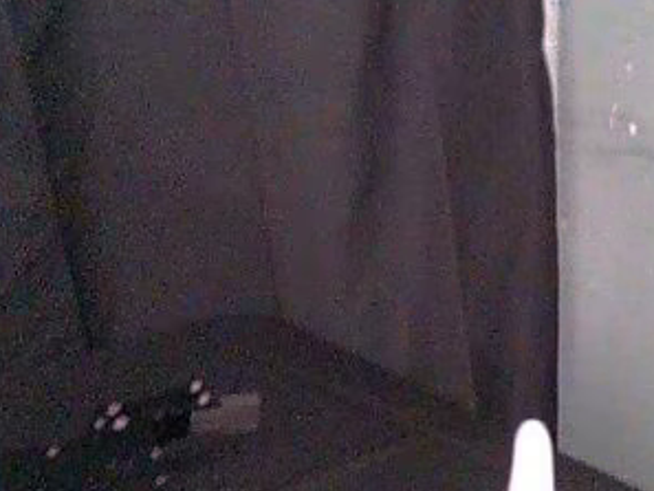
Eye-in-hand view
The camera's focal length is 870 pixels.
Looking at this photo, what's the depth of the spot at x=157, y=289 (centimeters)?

About 88.0cm.

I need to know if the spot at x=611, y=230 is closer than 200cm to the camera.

Yes.

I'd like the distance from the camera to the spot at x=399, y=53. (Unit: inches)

Maybe 34.2in.

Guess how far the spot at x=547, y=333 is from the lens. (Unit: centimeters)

It's 93.4cm away.

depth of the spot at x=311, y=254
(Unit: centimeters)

Looks like 92.1cm.

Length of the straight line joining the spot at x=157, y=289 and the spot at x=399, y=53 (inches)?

Roughly 13.1in in a straight line.

